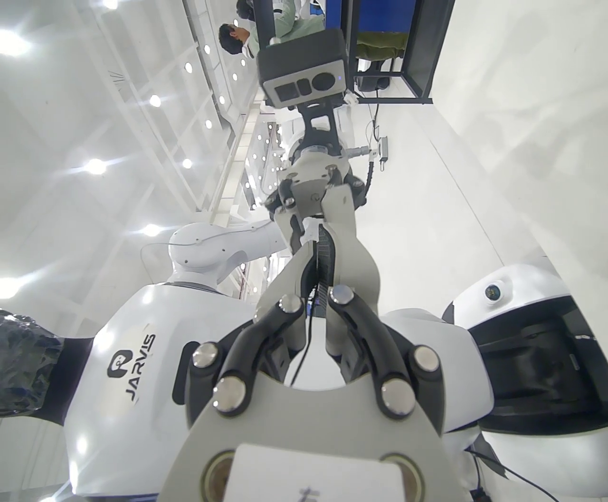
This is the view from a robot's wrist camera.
I need to know if the point at [110, 380] is closer than 17cm to the camera. Answer yes or no. No
How far does the white label at [307, 475] lie from the point of view of this shot? 4.2cm
Need to know how much deeper the point at [460, 220] is than the point at [176, 252]. 89.6cm
Say the depth of the point at [115, 34]. 290.6cm
Let me know the depth of the point at [445, 168]. 145.8cm
